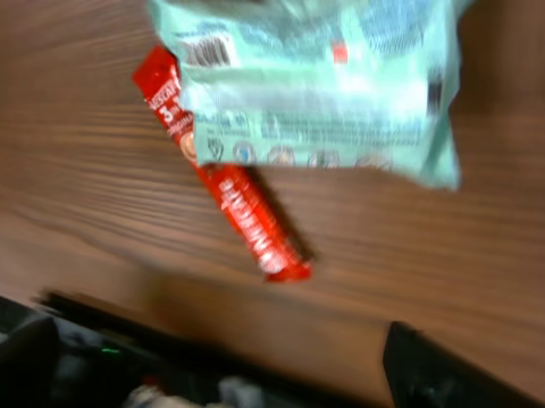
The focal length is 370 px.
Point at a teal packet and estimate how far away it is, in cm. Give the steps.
Pixel: (321, 77)
Endpoints: (181, 94), (455, 94)
Size in the image = 455 - 181 = 274 px
Actual size ≈ 10.8 cm
Depth = focal length × actual size / size in the image = 370 × 10.8 / 274 = 14.6 cm
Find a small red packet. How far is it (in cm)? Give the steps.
Pixel: (226, 179)
Endpoints: (146, 59), (292, 280)
Size in the image = √((292 - 146)² + (280 - 59)²) = 265 px
Actual size ≈ 15.4 cm
Depth = focal length × actual size / size in the image = 370 × 15.4 / 265 = 21.5 cm
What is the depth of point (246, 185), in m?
0.208
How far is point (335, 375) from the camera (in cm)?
27.9
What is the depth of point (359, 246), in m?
0.205
